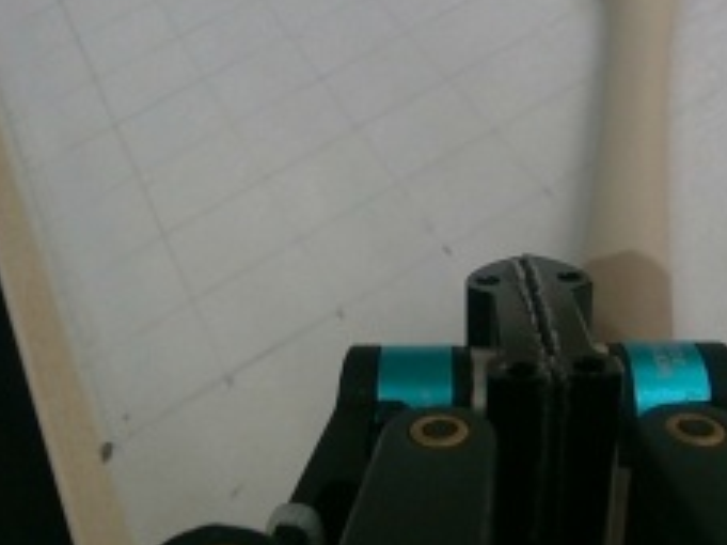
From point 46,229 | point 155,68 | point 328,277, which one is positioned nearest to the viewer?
point 328,277

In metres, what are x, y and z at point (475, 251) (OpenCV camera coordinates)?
(0.022, -0.004, 0.135)

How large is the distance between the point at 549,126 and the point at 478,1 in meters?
0.045

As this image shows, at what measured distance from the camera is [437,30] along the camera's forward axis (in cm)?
16.9

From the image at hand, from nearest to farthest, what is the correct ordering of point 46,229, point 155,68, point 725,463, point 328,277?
point 725,463 → point 328,277 → point 46,229 → point 155,68

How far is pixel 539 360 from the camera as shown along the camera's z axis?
75mm

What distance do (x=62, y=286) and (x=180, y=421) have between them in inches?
1.78

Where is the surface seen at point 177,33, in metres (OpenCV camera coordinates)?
(-0.048, -0.062, 0.192)

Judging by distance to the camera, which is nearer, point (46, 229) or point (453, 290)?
point (453, 290)

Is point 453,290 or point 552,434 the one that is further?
point 453,290

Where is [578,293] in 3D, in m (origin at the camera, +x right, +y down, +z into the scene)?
(0.028, 0.003, 0.089)

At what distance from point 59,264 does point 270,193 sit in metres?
0.048

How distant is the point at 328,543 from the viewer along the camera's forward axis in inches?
2.83

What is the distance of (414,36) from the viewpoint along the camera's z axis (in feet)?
0.558

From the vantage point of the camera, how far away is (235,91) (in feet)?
0.573

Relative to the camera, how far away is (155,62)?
0.615ft

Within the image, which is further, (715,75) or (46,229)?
(46,229)

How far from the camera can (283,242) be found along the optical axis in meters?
0.147

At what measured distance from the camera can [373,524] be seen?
57 millimetres

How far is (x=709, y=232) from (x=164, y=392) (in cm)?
10.7

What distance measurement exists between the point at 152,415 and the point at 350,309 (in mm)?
41

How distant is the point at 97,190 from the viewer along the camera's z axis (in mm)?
168
